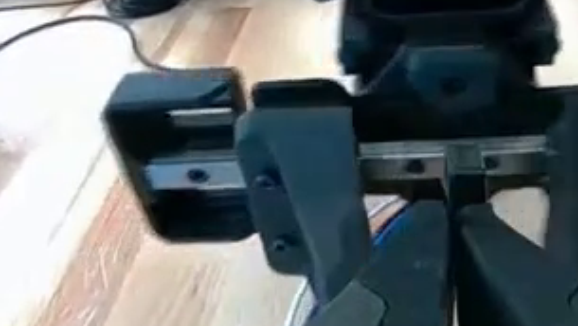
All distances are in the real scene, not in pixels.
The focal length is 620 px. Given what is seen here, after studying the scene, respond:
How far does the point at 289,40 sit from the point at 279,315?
216 millimetres

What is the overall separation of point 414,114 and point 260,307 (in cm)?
11.3

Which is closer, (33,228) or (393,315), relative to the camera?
(393,315)

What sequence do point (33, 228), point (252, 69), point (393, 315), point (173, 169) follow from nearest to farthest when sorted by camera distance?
point (393, 315) → point (173, 169) → point (33, 228) → point (252, 69)

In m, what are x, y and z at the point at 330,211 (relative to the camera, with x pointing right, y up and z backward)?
(0.009, -0.010, -0.135)

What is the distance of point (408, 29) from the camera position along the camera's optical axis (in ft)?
0.495

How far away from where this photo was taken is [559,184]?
130 mm

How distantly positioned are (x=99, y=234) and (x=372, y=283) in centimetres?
23.7

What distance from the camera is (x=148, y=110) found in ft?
0.529

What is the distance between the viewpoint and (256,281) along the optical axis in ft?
0.819

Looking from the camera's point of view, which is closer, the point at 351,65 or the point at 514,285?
the point at 514,285

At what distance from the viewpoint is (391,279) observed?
0.243 feet

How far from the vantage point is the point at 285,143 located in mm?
143

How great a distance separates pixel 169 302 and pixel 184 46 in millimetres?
218

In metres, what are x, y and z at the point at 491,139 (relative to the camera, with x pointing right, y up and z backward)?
(0.052, 0.006, -0.152)

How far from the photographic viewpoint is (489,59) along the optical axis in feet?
0.490

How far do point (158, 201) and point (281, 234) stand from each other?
0.136ft

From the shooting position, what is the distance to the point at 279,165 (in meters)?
0.143

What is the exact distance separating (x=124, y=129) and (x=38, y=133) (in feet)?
0.732

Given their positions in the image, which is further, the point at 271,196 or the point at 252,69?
the point at 252,69

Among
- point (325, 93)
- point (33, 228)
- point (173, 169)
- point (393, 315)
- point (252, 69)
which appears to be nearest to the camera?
point (393, 315)

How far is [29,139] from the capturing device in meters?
0.366

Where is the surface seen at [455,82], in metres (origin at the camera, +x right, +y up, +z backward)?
(0.043, 0.021, -0.153)
